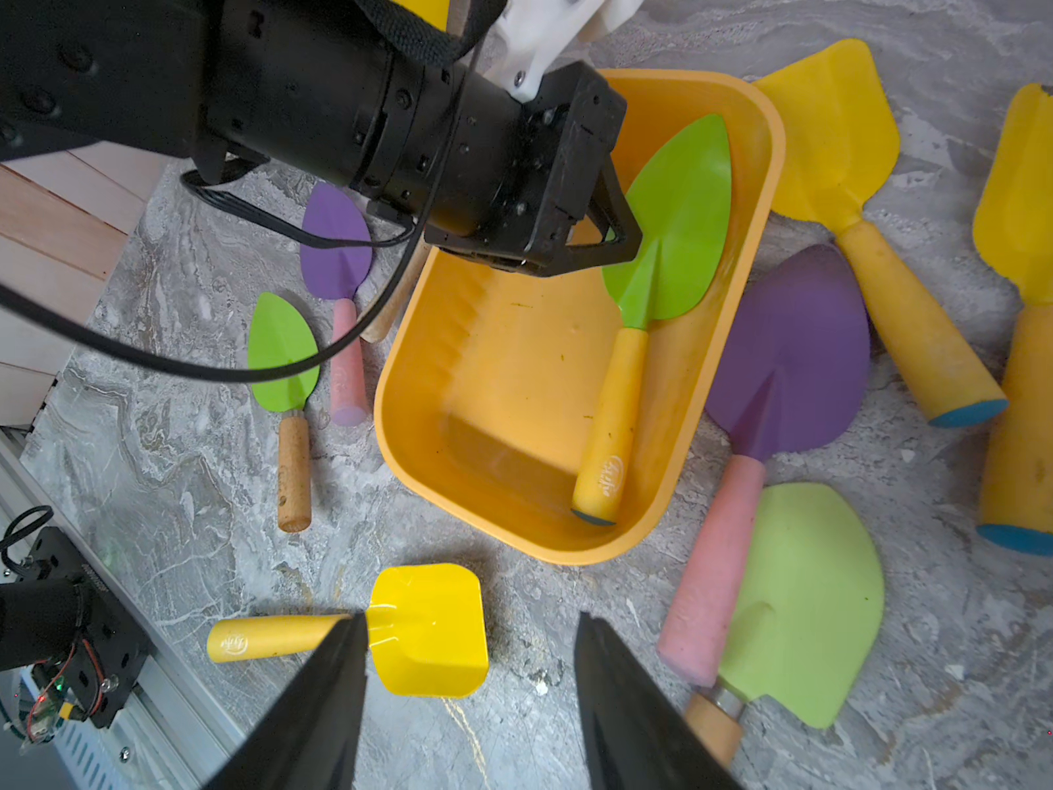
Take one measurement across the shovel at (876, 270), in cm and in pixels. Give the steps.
Physical size ~ 20.2 cm
Edges: (795, 63), (937, 426)
Size in pixels = sqrt((937 - 795)**2 + (426 - 63)**2) = 390 px
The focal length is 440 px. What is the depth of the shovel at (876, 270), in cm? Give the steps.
Depth = focal length * physical size / size in pixels = 440 * 20.2 / 390 = 22.8 cm
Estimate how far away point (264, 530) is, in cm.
35.4
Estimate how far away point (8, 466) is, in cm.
51.7
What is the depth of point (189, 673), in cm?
34.9
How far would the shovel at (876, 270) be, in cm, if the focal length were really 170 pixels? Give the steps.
Depth = focal length * physical size / size in pixels = 170 * 20.2 / 390 = 8.8 cm
